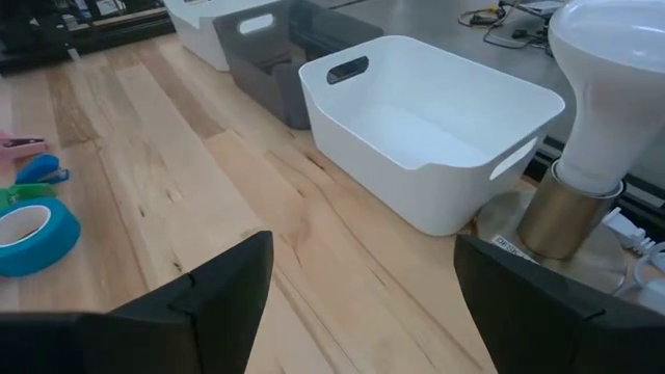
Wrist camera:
Moving the blue tape roll away from the photo's centre by pulling: which side is the puller on, right or left?
Answer:
Left
The blue tape roll lands on which side, right or left, if the image is flipped side-to-side?
Answer:
Right
